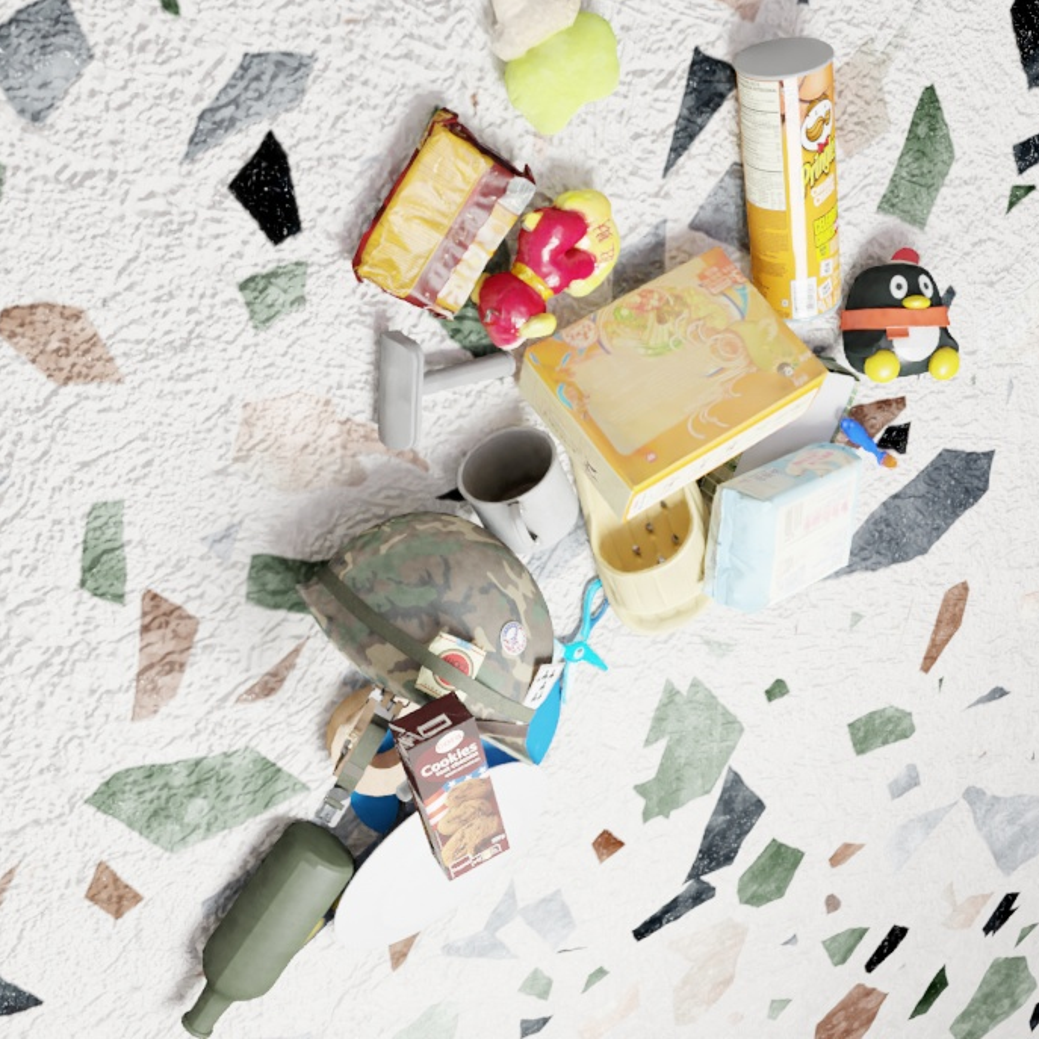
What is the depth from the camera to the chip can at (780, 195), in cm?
111.8
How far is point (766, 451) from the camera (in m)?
1.253
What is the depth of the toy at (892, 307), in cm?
124.5
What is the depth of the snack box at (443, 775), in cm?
97.7
